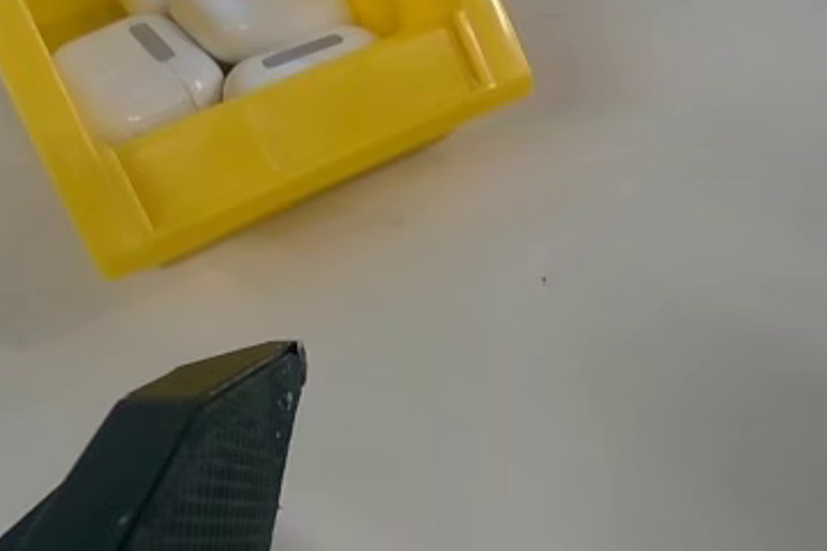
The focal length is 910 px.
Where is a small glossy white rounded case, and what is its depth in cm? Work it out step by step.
Position in the image: (240, 12)
Edges: (174, 16), (348, 9)
Size in pixels = sqrt((348 - 174)^2 + (16 - 9)^2) = 174 px
Physical size: about 5.5 cm
Depth = focal length * physical size / size in pixels = 910 * 5.5 / 174 = 28.8 cm
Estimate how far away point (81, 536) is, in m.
0.062
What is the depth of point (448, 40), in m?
0.249
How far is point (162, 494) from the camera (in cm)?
6.5
